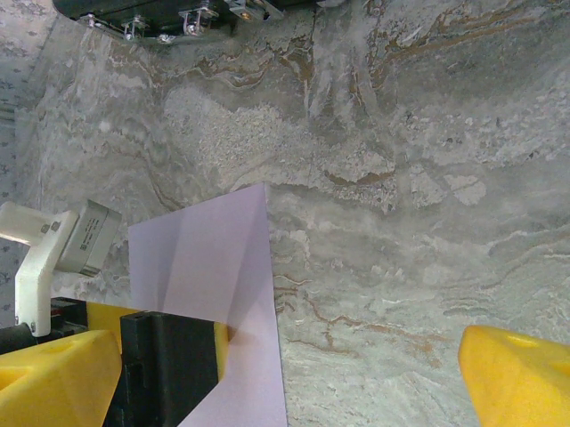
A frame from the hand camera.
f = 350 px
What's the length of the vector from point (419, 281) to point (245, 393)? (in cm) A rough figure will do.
14cm
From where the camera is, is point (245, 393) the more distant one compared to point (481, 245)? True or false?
True
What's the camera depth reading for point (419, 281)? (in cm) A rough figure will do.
15cm
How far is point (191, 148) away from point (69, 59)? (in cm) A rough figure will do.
36cm
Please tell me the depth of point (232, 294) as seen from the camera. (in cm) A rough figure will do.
24cm
